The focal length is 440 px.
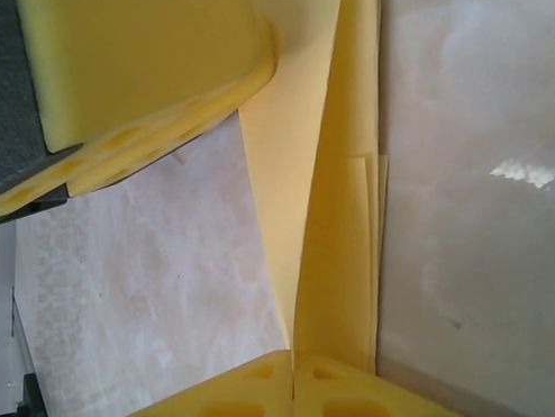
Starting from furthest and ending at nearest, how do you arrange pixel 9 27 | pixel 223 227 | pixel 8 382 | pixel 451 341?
pixel 8 382 → pixel 223 227 → pixel 451 341 → pixel 9 27

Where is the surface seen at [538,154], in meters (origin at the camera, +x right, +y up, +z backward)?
(0.037, 0.008, -0.062)

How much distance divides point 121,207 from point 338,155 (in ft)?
0.53

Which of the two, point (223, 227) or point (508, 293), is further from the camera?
point (223, 227)

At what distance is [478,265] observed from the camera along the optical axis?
0.07 m

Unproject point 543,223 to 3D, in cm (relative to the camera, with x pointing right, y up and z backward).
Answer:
(3.8, -0.2, -6.1)

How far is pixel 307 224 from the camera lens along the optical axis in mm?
95

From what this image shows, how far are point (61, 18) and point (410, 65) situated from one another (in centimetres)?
5.7

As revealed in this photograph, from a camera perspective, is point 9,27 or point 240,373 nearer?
point 9,27

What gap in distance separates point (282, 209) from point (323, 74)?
3.1 centimetres

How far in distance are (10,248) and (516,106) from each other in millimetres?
680

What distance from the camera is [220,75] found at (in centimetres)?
7.8

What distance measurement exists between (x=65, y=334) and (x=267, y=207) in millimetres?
292

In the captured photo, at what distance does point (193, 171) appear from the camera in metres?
0.15

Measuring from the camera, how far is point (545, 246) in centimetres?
6.1

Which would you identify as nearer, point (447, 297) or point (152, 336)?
point (447, 297)

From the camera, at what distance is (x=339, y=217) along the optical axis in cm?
8.8

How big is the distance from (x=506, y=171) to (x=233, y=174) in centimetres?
8.2

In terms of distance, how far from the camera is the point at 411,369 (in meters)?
0.08

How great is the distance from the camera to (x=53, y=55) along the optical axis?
5.6cm

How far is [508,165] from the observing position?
65 millimetres

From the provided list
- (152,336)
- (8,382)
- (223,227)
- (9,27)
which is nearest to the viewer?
(9,27)

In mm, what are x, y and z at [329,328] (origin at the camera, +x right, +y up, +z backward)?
(11, -25, -92)
